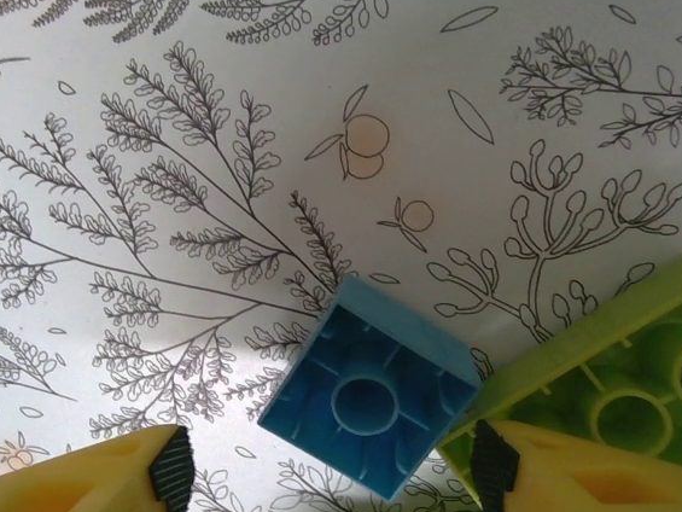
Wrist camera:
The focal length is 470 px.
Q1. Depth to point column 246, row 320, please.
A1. 114 millimetres

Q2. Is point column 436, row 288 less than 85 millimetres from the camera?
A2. no

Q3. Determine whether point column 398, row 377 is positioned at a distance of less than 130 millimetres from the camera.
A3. yes

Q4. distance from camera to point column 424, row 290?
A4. 107 millimetres

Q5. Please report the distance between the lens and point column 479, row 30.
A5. 94 millimetres

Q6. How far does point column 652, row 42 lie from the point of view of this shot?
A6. 92 millimetres

